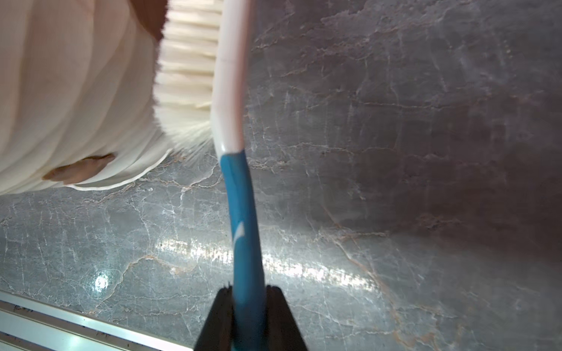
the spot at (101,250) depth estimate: 216 millimeters
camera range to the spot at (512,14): 180 millimeters
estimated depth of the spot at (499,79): 183 millimeters
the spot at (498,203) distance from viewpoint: 186 millimeters
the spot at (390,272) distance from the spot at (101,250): 241 millimeters
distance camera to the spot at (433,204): 190 millimeters
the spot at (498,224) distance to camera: 187 millimeters
